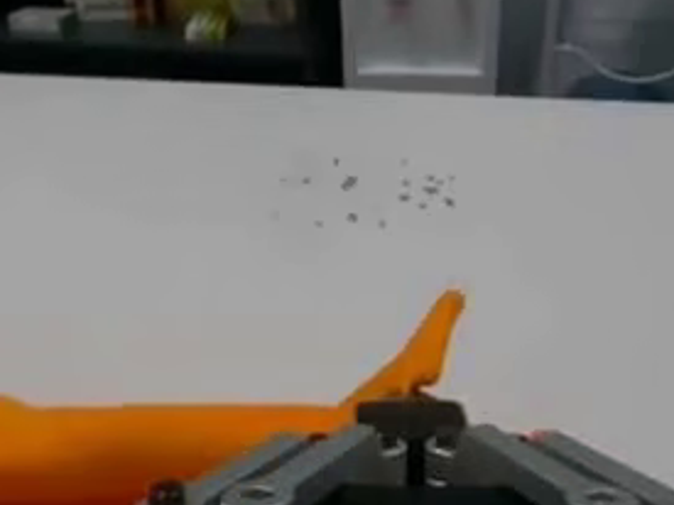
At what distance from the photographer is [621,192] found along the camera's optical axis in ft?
1.652

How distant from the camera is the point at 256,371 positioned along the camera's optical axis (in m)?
0.388

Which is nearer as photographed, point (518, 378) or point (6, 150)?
point (518, 378)

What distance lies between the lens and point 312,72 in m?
1.627

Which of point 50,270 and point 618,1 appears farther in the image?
point 618,1

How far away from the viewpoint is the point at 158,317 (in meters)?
0.425

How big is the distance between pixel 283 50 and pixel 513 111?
1.123 meters

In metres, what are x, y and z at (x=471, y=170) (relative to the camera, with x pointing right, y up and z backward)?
(0.091, 0.056, -0.537)

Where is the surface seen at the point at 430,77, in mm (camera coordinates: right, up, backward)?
(180, 337, -1527)

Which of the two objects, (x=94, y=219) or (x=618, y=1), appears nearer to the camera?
(x=94, y=219)

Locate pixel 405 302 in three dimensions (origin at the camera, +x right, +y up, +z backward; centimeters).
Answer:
(3.7, -2.6, -42.4)

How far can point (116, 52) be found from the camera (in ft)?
5.642

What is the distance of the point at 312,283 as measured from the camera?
1.452 feet

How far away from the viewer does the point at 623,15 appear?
5.730ft

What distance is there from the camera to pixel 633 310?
0.410m

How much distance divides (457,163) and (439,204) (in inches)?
2.12

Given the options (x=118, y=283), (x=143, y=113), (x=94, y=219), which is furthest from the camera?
(x=143, y=113)

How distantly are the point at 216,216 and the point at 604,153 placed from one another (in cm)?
26.7

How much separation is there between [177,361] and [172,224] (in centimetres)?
12.8

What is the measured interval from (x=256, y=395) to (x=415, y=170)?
0.739ft

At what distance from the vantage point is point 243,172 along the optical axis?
1.800 ft

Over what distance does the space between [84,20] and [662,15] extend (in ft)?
4.280

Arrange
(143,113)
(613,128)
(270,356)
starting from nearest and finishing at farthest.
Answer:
(270,356), (613,128), (143,113)
